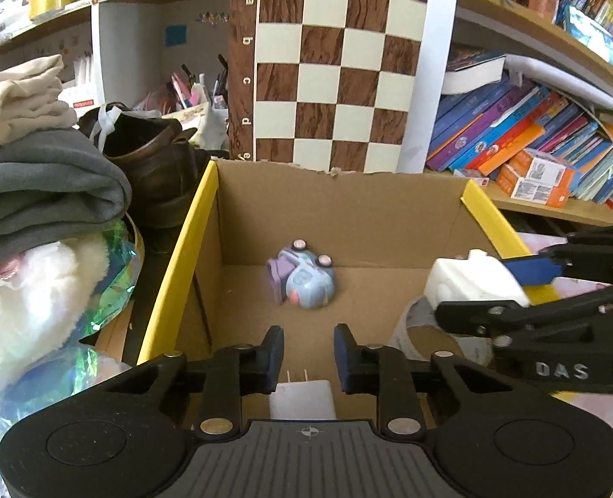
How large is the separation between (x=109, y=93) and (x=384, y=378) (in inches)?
19.23

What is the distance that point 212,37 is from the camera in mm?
501

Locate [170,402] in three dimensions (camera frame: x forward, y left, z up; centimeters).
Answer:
(7.1, 3.6, -4.0)

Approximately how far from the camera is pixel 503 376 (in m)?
0.072

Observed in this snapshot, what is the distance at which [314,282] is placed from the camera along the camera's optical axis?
26.8 cm

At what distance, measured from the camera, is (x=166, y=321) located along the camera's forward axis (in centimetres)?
13.9

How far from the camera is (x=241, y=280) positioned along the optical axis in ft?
1.012

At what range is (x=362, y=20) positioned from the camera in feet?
0.615

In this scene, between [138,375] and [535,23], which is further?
[535,23]

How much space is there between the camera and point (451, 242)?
306mm

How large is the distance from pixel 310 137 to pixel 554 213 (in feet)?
1.573

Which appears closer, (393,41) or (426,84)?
(393,41)

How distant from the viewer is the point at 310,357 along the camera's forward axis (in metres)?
0.254

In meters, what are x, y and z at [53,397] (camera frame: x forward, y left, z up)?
(0.144, 0.168, -0.096)

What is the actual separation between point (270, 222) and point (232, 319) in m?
0.093

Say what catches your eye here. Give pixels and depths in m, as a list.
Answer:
- cardboard box (200, 233): 0.203 m
- white charger plug (303, 399): 0.196 m
- chessboard (337, 75): 0.216 m

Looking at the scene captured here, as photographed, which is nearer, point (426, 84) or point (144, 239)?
point (144, 239)

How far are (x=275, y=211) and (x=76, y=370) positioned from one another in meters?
0.209
